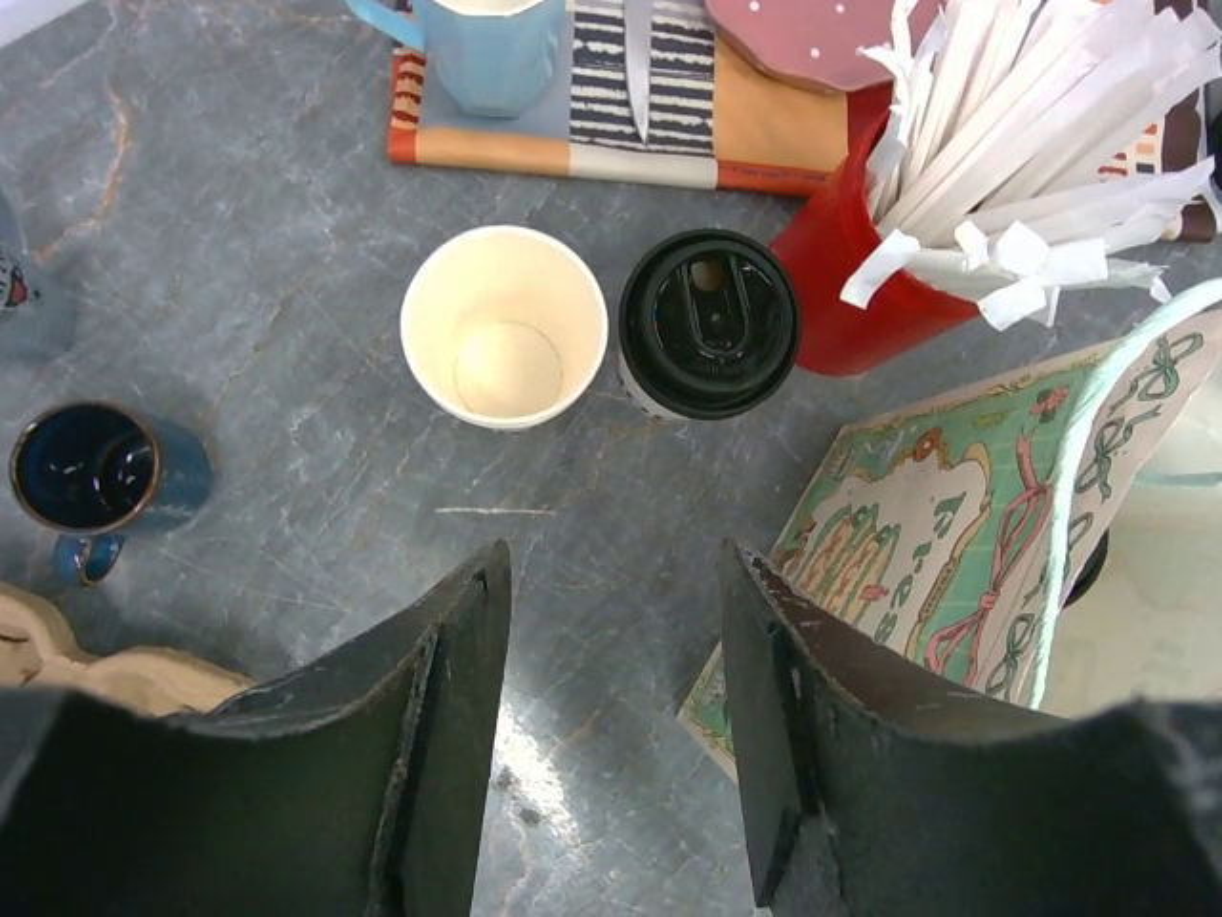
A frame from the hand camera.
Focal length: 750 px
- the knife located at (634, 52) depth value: 479 millimetres
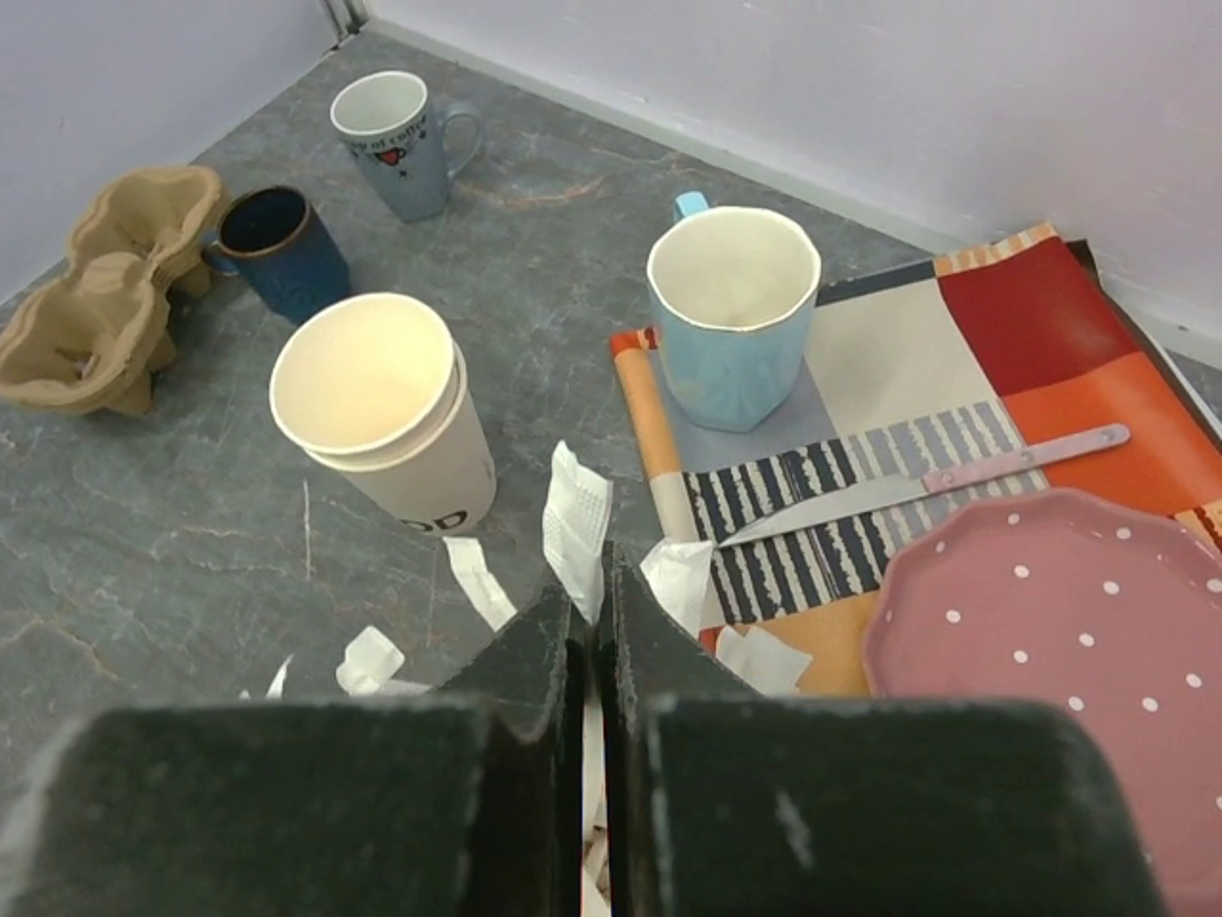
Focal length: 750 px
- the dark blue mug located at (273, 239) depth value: 508 millimetres
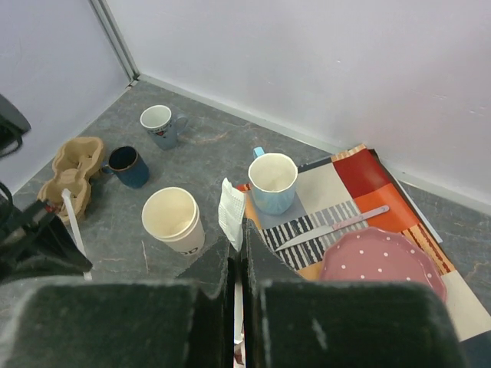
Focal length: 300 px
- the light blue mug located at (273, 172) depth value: 560 millimetres
